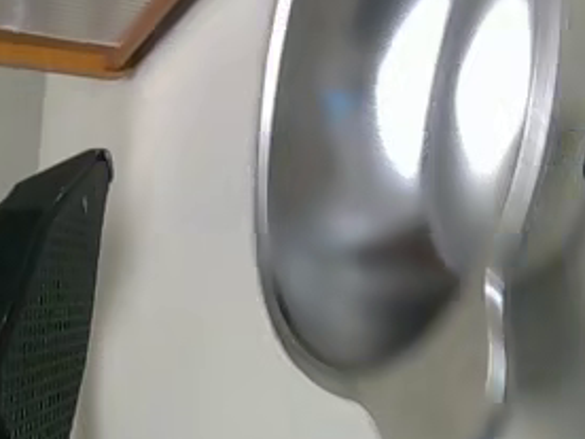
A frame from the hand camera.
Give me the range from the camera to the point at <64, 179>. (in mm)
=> It's about 97 mm away.
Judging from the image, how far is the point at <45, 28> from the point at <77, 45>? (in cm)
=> The distance is about 2.8 cm.
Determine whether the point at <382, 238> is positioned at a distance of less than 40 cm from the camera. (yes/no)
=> Yes
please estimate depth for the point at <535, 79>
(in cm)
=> It's 13.1 cm away.
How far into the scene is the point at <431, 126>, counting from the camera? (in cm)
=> 22.8 cm from the camera.
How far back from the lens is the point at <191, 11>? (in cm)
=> Somewhere near 42.0 cm.
